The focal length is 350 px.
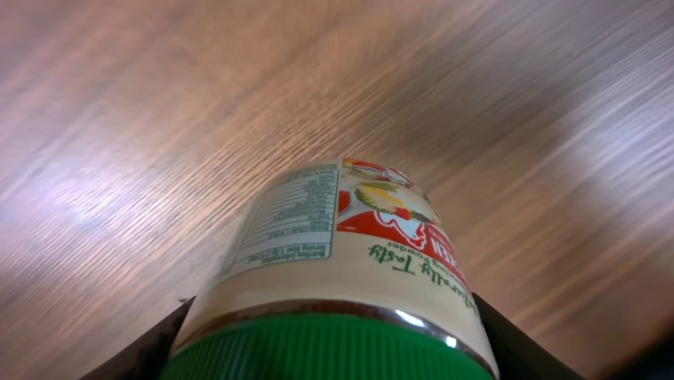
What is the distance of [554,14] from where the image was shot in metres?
0.24

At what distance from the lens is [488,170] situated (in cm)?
26.7

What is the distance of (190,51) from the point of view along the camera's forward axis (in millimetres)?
225

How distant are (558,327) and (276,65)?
13.01 inches

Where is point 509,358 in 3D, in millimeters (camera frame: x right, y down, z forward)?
(31, 31, 62)

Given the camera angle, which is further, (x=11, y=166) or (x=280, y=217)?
(x=11, y=166)

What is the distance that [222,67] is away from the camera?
22.9cm

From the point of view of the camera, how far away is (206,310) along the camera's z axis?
0.06m

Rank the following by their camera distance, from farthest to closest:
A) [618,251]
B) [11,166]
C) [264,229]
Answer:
[618,251]
[11,166]
[264,229]

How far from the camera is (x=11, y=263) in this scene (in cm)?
24.5

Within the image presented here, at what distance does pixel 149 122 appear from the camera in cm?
23.3

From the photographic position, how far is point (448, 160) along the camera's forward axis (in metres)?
0.26

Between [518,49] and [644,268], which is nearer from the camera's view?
[518,49]

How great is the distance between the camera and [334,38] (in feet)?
0.76

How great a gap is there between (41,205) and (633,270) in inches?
18.86

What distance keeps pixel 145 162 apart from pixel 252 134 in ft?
0.25

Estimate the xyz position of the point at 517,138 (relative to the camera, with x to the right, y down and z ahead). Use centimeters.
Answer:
(13.8, -3.9, 26.3)

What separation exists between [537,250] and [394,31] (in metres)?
0.21

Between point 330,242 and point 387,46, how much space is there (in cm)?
20.4

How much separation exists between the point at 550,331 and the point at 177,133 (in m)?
0.36

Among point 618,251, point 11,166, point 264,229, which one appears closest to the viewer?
point 264,229

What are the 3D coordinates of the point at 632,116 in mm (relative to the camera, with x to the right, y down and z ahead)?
(233, -58, 268)

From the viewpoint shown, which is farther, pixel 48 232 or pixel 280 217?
pixel 48 232
